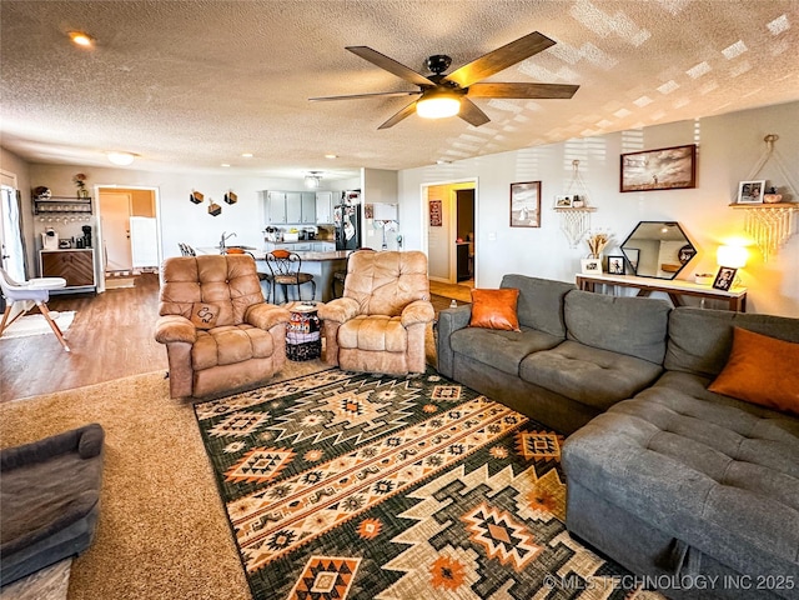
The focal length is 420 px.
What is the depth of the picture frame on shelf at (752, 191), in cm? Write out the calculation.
Edge pixels: (737, 191), (764, 191)
Physical span ≈ 25.0 cm
Span in the image = 764 - 737 = 27 px
Depth = focal length · physical span / span in the image = 420 · 25.0 / 27 = 388.9 cm
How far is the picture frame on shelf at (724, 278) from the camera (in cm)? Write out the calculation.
Edge pixels: (728, 267), (719, 290)
Physical span ≈ 23.4 cm
Span in the image = √((728 - 719)² + (290 - 267)²) = 25 px
Depth = focal length · physical span / span in the image = 420 · 23.4 / 25 = 393.1 cm
